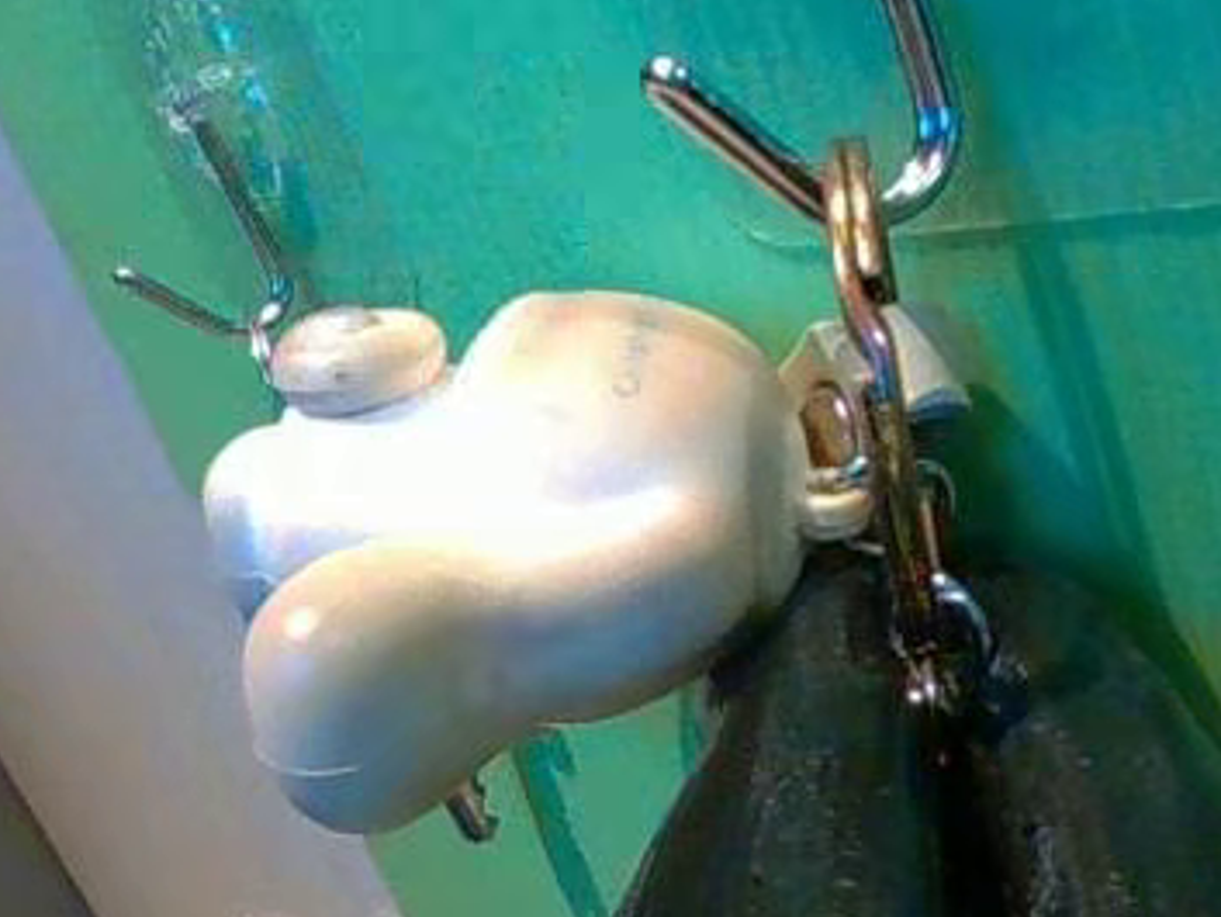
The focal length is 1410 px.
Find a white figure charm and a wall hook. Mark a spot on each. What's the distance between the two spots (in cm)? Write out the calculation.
White figure charm: pixel (503, 541), depth ≈ 8.3 cm
Wall hook: pixel (897, 12), depth ≈ 8.4 cm
Difference across the image ≈ 3.9 cm
Depth difference = 8.4 − 8.3 = 0.1 cm
Distance = √(difference across the image² + depth difference²) = √(3.9² + 0.1²) = 3.9 cm
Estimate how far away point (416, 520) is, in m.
0.084
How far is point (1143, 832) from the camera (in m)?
0.068
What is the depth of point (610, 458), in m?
0.084
